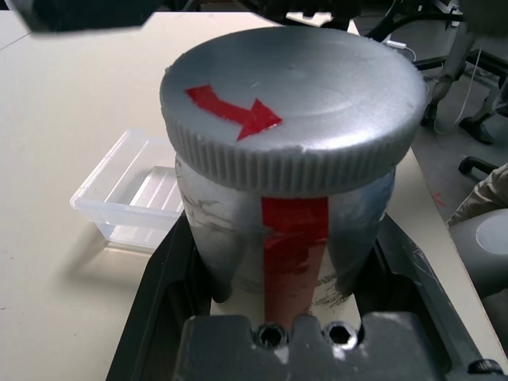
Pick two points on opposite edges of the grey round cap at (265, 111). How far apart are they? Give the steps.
Real span ~ 5.0 cm
Endpoints: (162, 111), (422, 111)
Apparent span = 422 - 162 = 260 px
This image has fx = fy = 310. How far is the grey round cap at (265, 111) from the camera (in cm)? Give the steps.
Depth = focal length * real span / apparent span = 310 * 5.0 / 260 = 6.0 cm
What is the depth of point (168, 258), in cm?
8.5
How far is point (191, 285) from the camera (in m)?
0.082
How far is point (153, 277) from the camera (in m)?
0.080
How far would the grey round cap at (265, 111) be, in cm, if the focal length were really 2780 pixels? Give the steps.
Depth = focal length * real span / apparent span = 2780 * 5.0 / 260 = 53.5 cm
